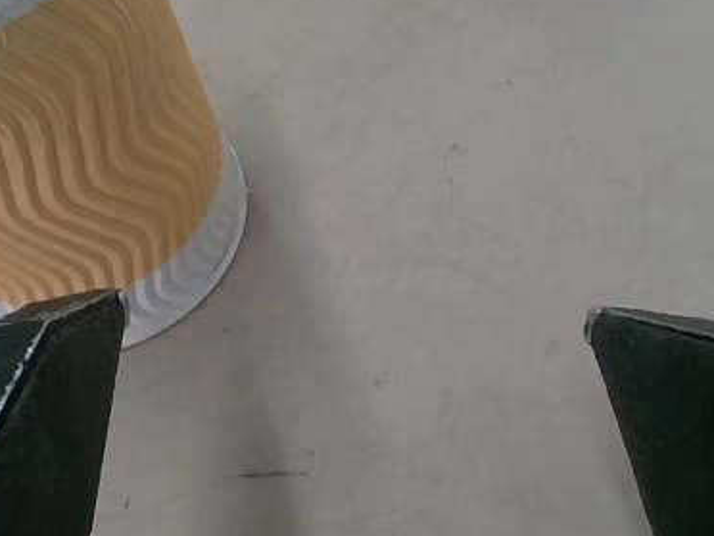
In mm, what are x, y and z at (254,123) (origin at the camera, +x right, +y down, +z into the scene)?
(-26, -36, 187)

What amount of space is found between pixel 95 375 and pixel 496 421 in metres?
0.090

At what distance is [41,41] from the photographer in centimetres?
10.5

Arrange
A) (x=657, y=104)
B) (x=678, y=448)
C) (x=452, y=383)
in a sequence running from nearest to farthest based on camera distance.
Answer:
(x=678, y=448) < (x=452, y=383) < (x=657, y=104)

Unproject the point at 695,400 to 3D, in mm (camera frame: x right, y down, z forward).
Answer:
(35, 14, 81)

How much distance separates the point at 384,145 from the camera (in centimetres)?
18.5

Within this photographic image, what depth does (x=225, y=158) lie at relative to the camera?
16.4 cm

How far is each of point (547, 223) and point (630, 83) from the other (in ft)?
0.161

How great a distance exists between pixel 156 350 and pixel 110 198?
4.2 cm

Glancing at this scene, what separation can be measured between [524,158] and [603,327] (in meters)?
0.088

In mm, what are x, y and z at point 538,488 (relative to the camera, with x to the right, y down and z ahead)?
(34, 42, 145)

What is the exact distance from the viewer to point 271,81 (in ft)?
0.637

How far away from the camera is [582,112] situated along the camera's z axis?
19.1 cm

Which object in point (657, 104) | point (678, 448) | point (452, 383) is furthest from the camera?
point (657, 104)

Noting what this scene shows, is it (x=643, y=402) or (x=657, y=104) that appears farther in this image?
(x=657, y=104)

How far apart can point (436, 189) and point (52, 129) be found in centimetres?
9.2

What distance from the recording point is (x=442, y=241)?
0.172m

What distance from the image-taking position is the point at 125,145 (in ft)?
0.407

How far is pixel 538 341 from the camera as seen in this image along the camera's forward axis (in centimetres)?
16.1

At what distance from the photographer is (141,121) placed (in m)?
0.125

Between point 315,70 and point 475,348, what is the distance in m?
0.085

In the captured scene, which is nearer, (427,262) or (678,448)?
(678,448)

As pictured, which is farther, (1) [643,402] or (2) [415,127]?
(2) [415,127]
